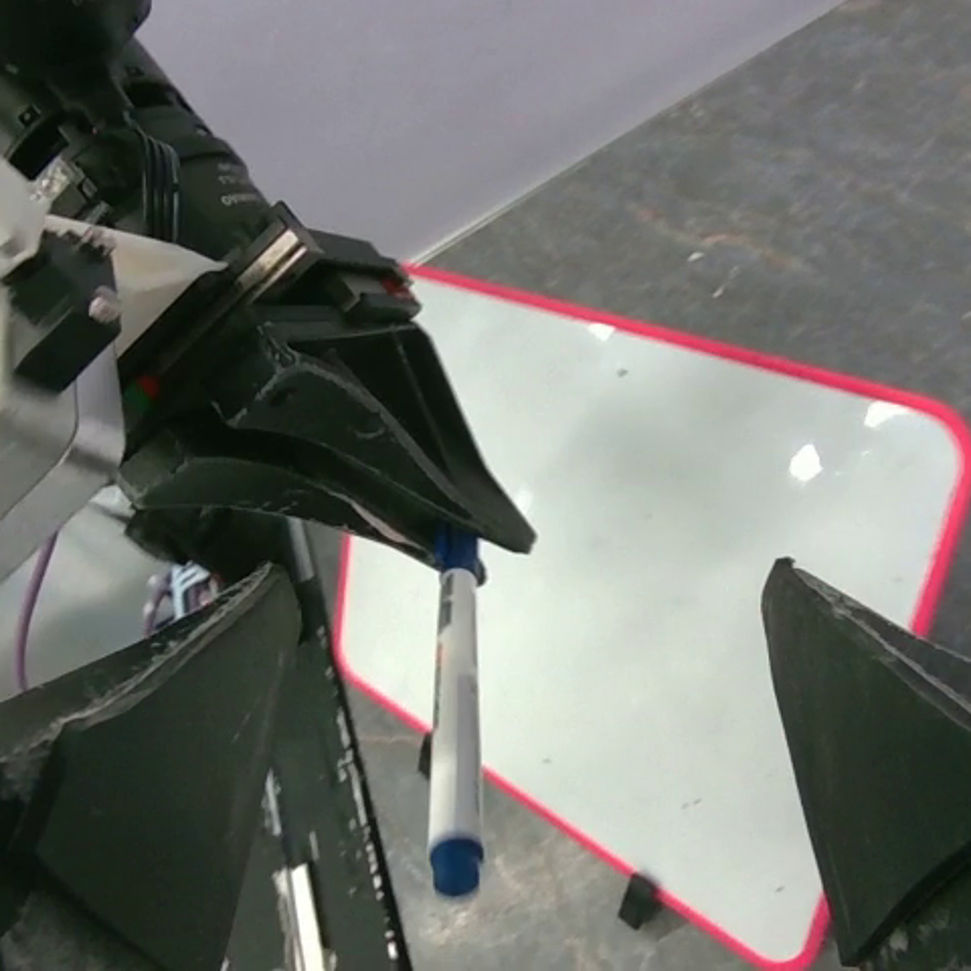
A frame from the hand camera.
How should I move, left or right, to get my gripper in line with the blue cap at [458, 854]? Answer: I'd say left.
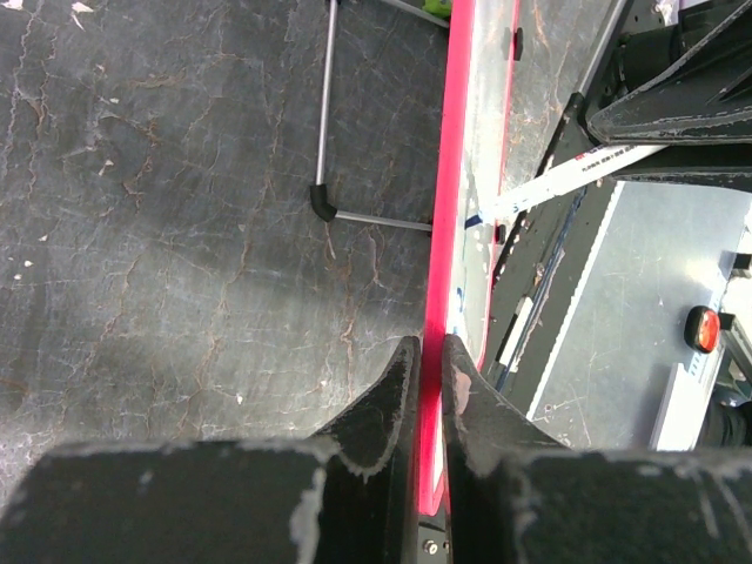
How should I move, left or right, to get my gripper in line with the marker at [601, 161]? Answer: I'd say right.
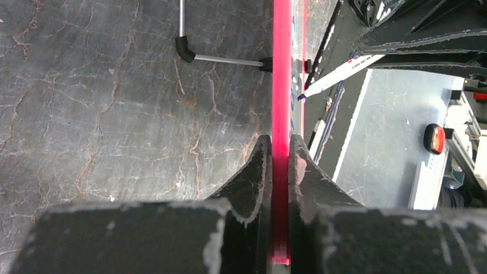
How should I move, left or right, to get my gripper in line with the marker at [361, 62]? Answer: I'd say right.
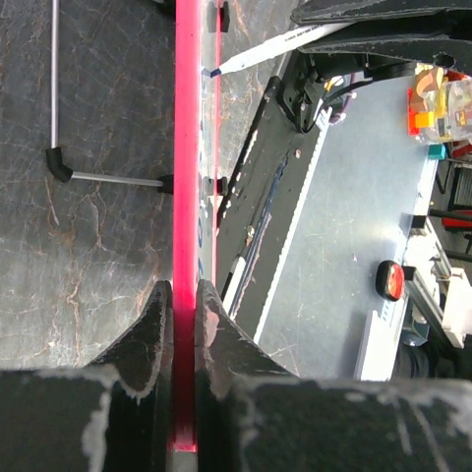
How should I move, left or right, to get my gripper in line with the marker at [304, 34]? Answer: I'd say right.
